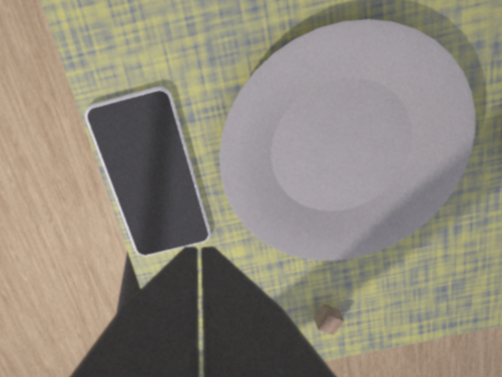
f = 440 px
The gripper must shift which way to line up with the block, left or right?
My answer: right.

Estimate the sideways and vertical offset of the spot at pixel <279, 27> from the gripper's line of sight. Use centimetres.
Just 6.6 cm right and 4.8 cm up.

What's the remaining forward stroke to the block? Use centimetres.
23.4 cm or so.

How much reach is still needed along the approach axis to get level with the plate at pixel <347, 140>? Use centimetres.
About 24.6 cm.

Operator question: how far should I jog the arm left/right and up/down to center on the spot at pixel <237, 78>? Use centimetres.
Move 3.4 cm right and 0.8 cm up.

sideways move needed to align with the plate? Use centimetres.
Looks like 13.3 cm right.

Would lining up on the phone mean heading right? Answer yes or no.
No

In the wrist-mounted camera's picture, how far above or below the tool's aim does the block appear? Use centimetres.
A correction of 23.7 cm down.

